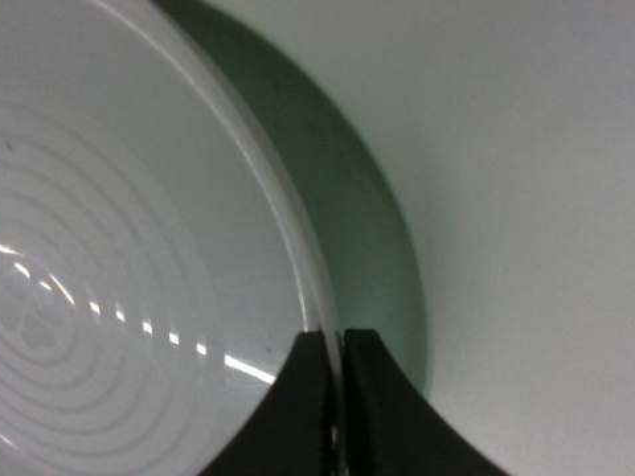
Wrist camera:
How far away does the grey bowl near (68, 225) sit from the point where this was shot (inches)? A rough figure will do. 7 in
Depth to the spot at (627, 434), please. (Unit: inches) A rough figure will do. 6 in
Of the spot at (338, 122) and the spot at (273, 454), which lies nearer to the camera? the spot at (273, 454)
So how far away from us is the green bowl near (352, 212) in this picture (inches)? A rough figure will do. 6 in
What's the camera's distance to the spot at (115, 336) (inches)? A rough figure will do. 7 in
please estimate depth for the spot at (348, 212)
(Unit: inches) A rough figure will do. 6 in
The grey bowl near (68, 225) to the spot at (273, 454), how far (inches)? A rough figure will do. 5 in
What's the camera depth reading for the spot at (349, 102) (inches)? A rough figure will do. 6 in
